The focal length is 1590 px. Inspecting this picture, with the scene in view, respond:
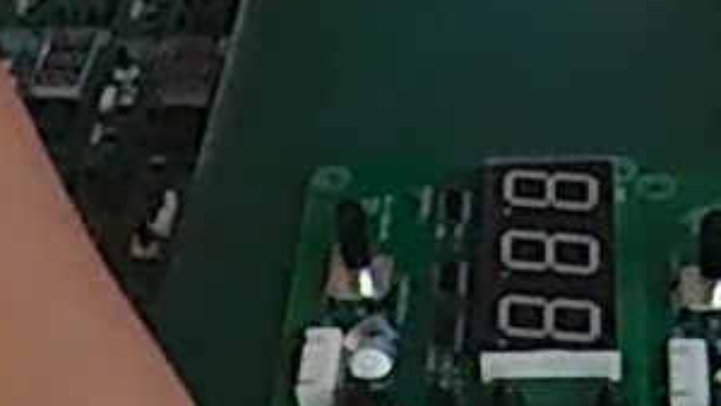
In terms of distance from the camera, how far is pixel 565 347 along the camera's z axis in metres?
0.317

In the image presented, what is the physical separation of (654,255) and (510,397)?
5.7 cm

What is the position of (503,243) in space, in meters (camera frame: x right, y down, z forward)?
(0.031, 0.009, 0.342)

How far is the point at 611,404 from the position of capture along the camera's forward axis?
309mm

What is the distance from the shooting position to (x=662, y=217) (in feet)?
1.182

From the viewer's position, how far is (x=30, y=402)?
0.202 m

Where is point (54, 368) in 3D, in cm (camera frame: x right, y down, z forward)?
(-4.0, 2.2, 20.8)

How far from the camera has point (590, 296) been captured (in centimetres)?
32.6

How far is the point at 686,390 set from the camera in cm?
31.5

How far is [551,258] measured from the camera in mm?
337

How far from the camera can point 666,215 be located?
1.194ft

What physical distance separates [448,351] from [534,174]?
1.87 inches

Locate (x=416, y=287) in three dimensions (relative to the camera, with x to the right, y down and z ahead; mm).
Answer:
(12, 18, 348)

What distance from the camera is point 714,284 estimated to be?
0.332 m

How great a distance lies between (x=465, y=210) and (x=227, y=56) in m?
0.742

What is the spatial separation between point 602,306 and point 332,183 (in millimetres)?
80

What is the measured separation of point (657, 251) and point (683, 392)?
47 millimetres
